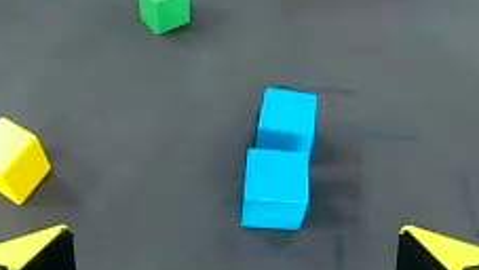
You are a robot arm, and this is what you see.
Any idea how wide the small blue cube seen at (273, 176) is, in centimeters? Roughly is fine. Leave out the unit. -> 3
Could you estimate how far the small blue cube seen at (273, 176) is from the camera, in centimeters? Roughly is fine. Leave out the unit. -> 21
